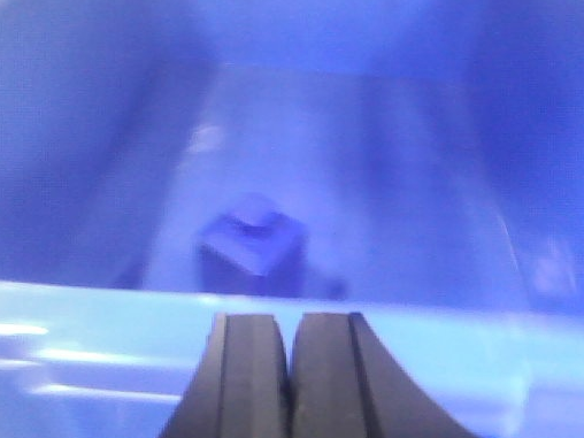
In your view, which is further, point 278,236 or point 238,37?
point 238,37

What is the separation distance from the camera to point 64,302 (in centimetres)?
15.4

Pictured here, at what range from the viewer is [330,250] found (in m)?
0.403

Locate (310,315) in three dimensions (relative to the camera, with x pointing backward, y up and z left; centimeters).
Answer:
(-10.6, -1.8, -0.4)

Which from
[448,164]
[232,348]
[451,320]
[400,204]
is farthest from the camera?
[448,164]

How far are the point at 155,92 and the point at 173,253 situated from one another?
0.210 metres

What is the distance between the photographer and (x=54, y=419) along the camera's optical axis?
0.174 meters

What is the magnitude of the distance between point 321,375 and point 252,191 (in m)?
0.356

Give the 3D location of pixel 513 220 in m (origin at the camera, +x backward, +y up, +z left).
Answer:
(-0.415, -0.001, -0.160)

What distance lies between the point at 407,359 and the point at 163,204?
1.013 ft

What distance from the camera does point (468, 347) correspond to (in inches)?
5.70

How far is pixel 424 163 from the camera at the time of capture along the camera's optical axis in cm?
48.2

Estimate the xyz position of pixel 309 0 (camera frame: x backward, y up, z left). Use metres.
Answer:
(-0.540, 0.210, -0.017)

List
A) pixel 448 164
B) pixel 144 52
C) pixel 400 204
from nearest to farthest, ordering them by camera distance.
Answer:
pixel 400 204, pixel 448 164, pixel 144 52

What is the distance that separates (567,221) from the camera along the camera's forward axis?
1.109ft

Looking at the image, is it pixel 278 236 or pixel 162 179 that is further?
pixel 162 179

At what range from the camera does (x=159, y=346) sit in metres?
0.146

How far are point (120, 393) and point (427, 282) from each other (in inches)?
10.57

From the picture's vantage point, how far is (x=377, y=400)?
0.271ft

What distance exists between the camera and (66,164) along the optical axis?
379 millimetres

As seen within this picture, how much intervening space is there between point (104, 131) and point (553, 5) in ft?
1.099

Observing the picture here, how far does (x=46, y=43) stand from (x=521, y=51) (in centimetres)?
33.2

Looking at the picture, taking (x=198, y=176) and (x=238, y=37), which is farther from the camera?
(x=238, y=37)
